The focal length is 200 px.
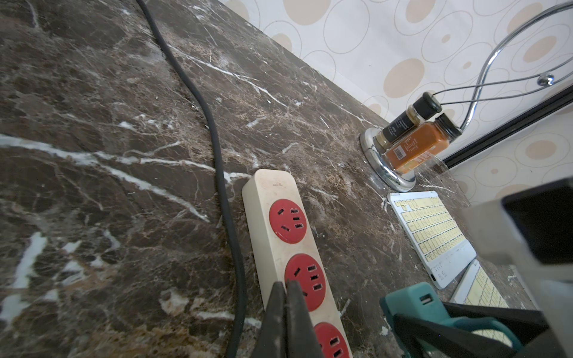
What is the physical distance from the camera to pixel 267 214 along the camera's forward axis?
0.526ft

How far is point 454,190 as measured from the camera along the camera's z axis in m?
0.633

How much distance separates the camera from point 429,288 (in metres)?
0.164

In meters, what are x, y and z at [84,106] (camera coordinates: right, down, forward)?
(-0.155, -0.052, 0.155)

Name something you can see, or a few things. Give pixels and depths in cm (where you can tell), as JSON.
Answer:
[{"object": "black cable", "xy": [216, 145]}, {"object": "table", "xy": [92, 155], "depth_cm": 14.2}, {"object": "strip", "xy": [259, 217], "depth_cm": 16.2}]

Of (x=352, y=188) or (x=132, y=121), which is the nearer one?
(x=132, y=121)

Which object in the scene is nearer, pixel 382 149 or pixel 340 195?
pixel 340 195

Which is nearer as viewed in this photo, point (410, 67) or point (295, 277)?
point (295, 277)

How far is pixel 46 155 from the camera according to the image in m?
0.128

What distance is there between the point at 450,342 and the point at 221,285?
147mm

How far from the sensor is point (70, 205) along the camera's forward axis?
0.122 metres

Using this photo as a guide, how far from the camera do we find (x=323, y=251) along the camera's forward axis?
0.700ft

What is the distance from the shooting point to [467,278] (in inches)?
13.94

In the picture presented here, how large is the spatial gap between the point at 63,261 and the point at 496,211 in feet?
0.741

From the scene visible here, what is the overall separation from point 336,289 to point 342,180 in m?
0.150

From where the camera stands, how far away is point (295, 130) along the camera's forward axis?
30.3 cm

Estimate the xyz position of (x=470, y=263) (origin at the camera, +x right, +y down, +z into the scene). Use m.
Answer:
(0.375, 0.161, 0.403)

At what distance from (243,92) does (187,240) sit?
0.204 m
